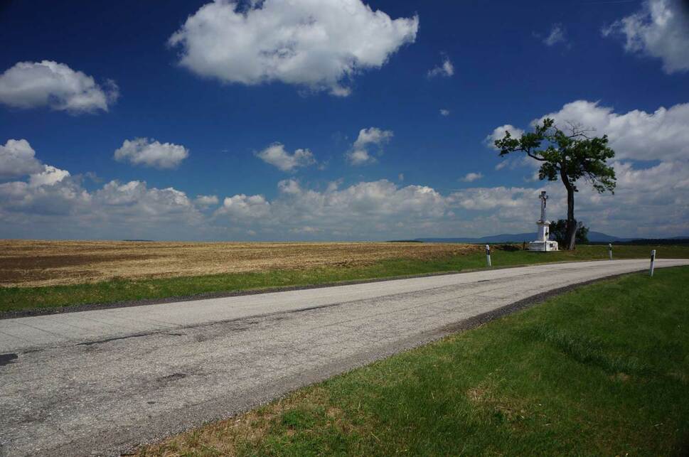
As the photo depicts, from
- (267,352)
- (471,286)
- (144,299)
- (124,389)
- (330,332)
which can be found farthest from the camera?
(471,286)

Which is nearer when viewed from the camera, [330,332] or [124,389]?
[124,389]

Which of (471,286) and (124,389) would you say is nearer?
(124,389)

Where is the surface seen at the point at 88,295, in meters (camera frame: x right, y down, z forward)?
(-9.20, 2.40, 14.84)

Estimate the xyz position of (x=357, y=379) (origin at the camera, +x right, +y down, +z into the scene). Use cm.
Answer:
(18, 207, 566)

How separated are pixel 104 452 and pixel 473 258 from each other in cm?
3422

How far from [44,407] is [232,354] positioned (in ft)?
8.92

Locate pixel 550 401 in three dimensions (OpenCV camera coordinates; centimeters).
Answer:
(268, 225, 536)

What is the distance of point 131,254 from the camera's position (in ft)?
160

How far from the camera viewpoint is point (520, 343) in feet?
25.4

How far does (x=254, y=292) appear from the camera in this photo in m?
15.5

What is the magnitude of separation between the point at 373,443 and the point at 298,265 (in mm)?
24925

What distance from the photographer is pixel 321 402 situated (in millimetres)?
4914

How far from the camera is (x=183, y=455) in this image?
378cm

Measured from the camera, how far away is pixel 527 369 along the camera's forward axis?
6.40 metres

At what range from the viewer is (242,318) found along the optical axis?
10039mm

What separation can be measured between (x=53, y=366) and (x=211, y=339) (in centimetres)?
250

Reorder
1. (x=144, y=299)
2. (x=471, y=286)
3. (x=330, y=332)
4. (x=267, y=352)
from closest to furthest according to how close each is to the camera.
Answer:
(x=267, y=352)
(x=330, y=332)
(x=144, y=299)
(x=471, y=286)

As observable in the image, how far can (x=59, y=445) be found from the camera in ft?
13.0

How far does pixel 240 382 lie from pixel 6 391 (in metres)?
2.86

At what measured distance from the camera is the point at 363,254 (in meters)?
43.1

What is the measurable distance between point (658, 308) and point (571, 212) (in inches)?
1395
